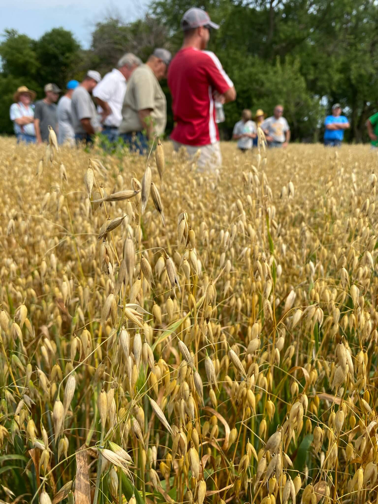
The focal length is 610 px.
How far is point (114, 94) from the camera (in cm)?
632.8
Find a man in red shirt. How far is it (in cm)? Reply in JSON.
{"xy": [198, 90], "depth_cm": 475.0}
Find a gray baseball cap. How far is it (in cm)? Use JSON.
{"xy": [196, 19], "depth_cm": 471.4}
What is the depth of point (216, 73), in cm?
467.0
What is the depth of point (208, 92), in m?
4.78
